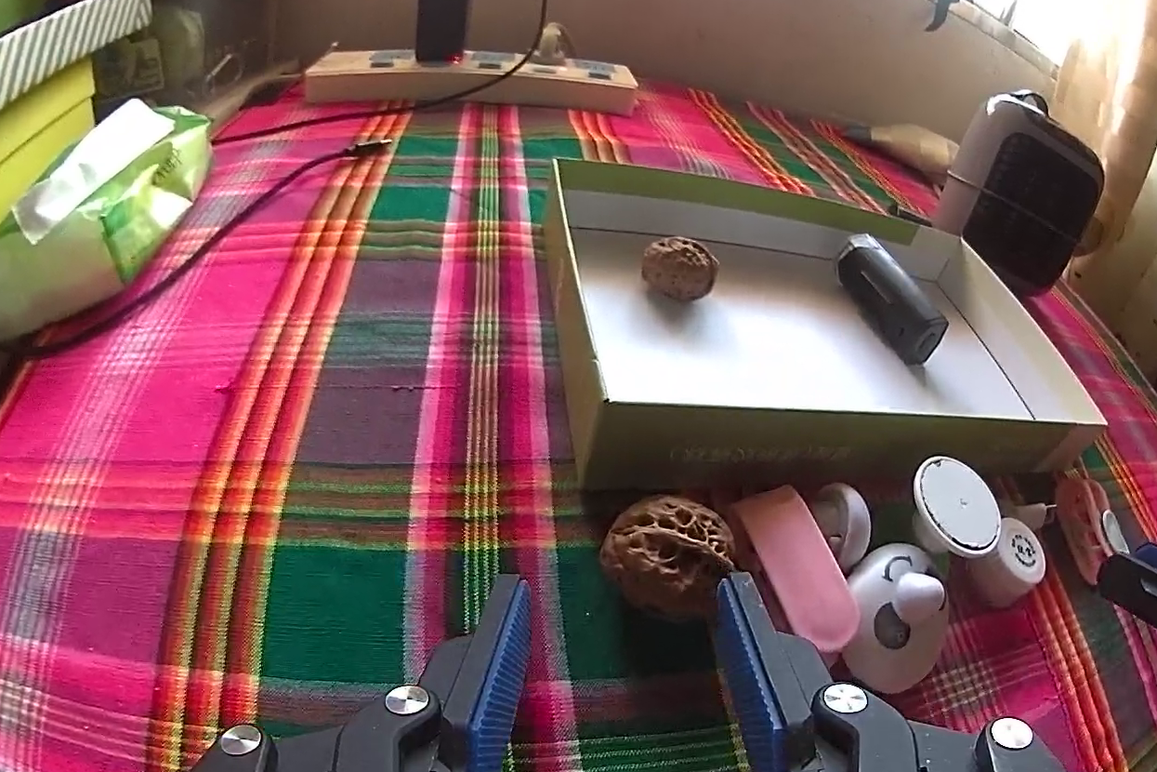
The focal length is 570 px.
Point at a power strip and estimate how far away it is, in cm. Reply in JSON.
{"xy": [345, 73], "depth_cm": 31.9}
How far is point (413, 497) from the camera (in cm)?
14.9
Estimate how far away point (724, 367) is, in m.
0.207
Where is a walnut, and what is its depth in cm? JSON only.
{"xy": [665, 552], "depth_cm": 12.6}
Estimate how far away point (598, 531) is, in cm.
15.4
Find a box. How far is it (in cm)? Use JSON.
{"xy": [769, 379], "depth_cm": 20.9}
